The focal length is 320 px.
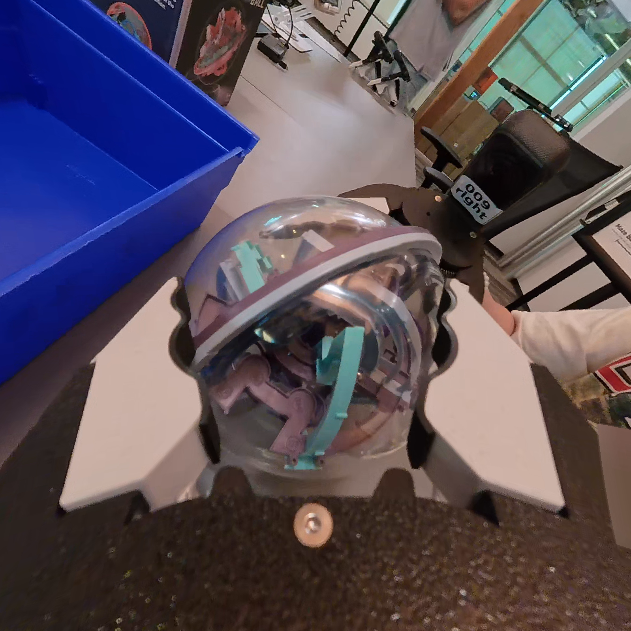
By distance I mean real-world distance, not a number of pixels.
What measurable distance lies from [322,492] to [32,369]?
19.9cm

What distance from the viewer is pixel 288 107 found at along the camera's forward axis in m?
0.652

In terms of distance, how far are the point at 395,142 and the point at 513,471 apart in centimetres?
118.0

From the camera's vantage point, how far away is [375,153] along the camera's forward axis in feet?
2.739

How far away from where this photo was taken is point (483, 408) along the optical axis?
2.95 inches

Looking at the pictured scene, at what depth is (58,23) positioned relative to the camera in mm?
239

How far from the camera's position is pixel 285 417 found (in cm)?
14.1

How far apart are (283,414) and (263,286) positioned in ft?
0.186

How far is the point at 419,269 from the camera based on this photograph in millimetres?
148

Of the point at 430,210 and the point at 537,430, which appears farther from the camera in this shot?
the point at 430,210

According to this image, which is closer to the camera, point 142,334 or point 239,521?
point 239,521

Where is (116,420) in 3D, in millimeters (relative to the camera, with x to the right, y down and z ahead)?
(-44, 23, 71)

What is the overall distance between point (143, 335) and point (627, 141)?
4.532 metres

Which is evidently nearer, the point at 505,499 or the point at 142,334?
the point at 505,499

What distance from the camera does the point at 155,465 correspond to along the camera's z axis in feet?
0.205

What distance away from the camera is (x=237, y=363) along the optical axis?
133mm

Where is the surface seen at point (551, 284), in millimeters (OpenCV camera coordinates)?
(701, -96, 949)

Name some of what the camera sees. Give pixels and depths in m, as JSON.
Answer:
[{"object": "office chair", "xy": [519, 157], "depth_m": 0.186}, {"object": "blue plastic bin", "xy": [59, 173], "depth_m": 0.256}, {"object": "maze ball", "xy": [305, 321], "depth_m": 0.130}]
